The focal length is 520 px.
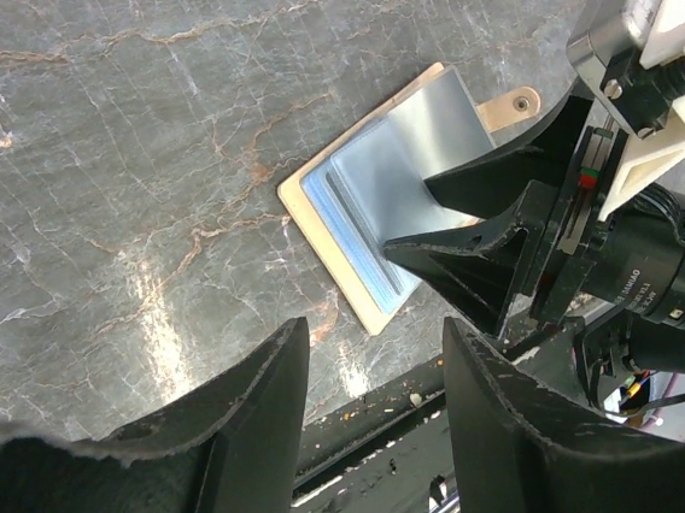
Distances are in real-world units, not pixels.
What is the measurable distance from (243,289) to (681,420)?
0.575 meters

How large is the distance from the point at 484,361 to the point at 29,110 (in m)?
0.199

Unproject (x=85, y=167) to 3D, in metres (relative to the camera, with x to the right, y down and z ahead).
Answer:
(-0.104, -0.036, 0.221)

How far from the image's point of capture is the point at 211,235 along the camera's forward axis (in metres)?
0.252

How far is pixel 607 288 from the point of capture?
0.216 m

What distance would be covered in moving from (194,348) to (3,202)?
9.5cm

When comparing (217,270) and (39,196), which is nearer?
(39,196)

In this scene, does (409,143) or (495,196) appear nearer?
(495,196)

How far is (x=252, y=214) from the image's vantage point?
26.6 centimetres

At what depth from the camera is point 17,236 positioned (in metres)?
0.207

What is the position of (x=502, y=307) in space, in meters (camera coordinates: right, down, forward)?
(0.079, 0.025, 0.253)

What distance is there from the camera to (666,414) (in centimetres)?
54.7

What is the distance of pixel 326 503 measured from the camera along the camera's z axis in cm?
28.3

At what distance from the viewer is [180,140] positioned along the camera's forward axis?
0.806 ft

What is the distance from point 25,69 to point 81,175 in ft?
0.142

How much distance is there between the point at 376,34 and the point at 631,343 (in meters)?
0.372

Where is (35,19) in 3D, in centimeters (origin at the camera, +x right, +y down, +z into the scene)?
(-11.9, -9.2, 21.4)

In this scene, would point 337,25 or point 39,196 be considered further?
point 337,25

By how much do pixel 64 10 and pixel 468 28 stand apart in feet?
0.869

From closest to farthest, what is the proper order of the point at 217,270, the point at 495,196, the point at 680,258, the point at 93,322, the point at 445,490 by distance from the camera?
the point at 680,258 < the point at 93,322 < the point at 217,270 < the point at 495,196 < the point at 445,490

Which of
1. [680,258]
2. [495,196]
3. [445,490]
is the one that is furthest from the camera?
[445,490]

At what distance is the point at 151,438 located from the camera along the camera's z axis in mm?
70

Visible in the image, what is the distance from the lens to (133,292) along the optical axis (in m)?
0.230
